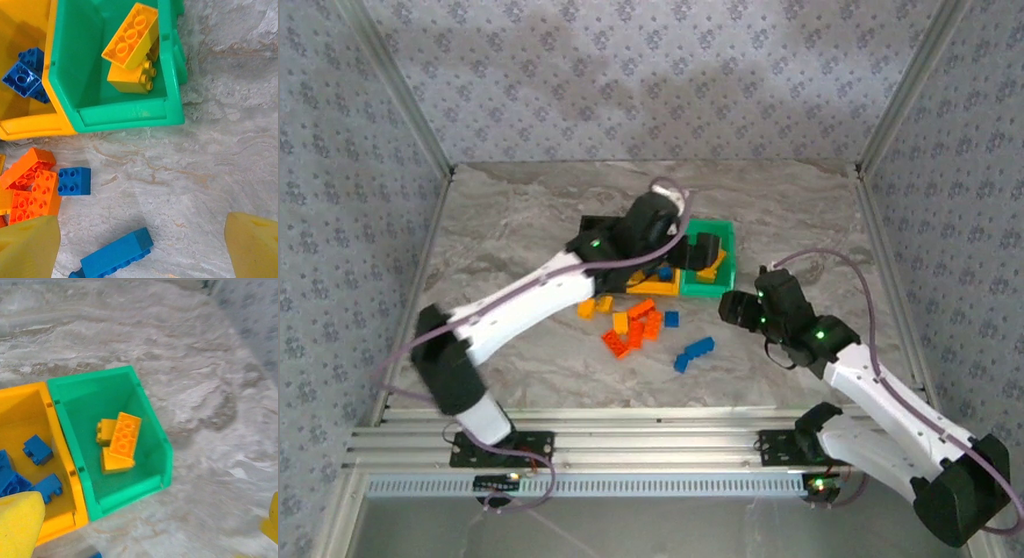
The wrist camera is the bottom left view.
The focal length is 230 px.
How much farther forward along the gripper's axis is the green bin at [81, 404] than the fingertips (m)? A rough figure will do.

0.26 m

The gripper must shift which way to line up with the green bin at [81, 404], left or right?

left

